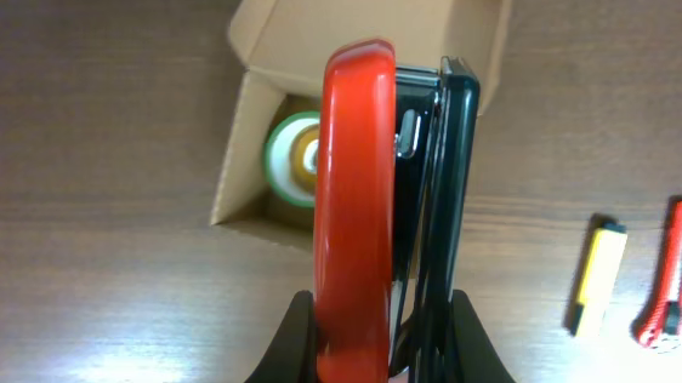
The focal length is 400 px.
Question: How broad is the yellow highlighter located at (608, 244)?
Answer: around 2.9 cm

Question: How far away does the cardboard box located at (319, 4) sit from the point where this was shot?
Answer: around 34.5 cm

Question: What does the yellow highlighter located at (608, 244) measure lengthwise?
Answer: around 11.5 cm

